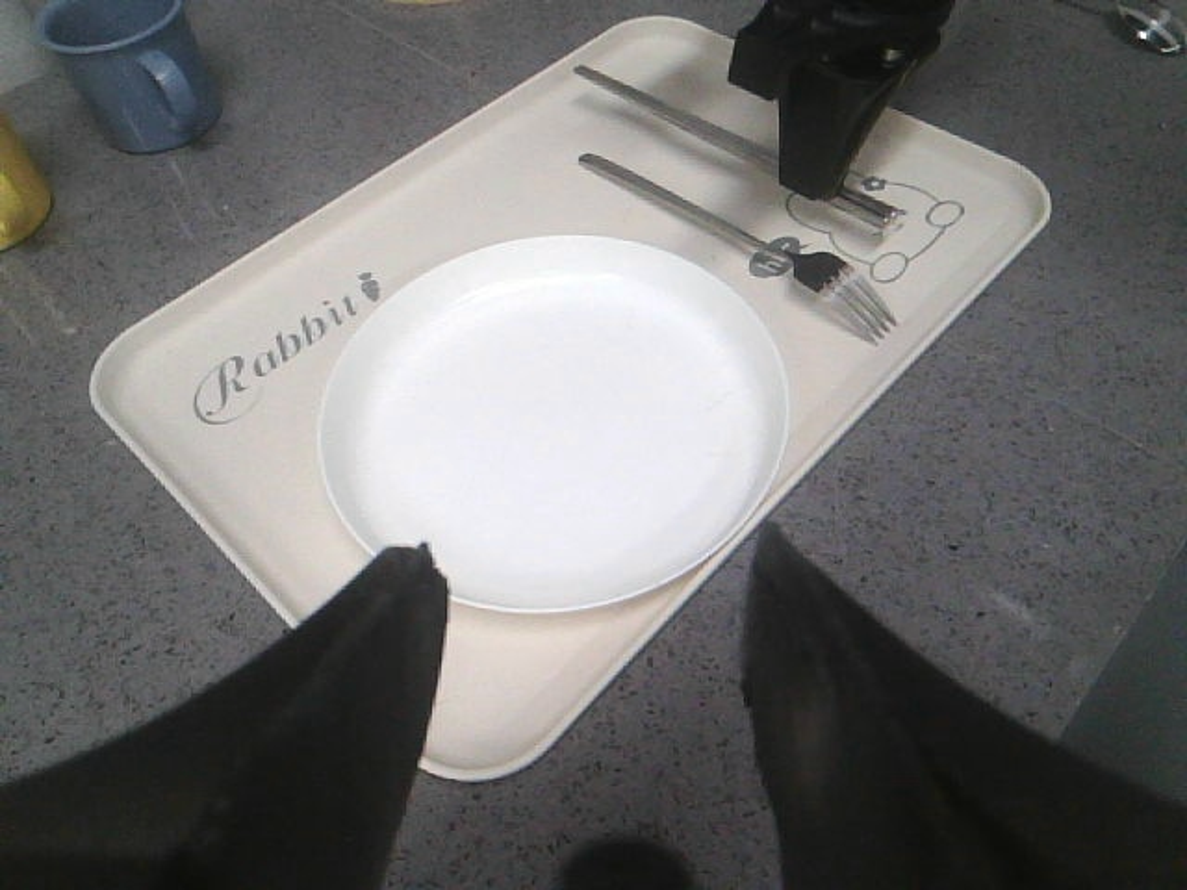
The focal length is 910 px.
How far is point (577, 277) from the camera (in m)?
0.415
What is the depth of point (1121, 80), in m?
0.494
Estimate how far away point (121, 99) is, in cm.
47.2
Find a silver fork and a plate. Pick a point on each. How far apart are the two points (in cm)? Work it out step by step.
Silver fork: pixel (822, 269), depth: about 39.8 cm
Plate: pixel (559, 412), depth: about 37.3 cm
Difference in the image plane: about 13.0 cm
Depth difference = 39.8 - 37.3 = 2.5 cm
Total distance = sqrt(difference in the image plane^2 + depth difference^2) = sqrt(13.0^2 + 2.5^2) = 13.2 cm
